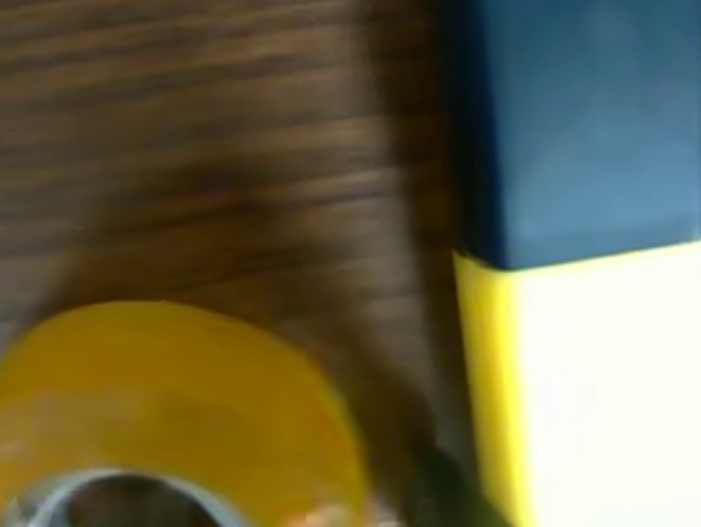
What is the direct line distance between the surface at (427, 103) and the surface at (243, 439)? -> 4.0 centimeters
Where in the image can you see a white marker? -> White marker not visible
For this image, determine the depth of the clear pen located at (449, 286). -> No clear pen visible
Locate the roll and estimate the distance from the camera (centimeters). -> (148, 439), 7.4 centimeters
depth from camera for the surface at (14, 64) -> 7.6 centimeters
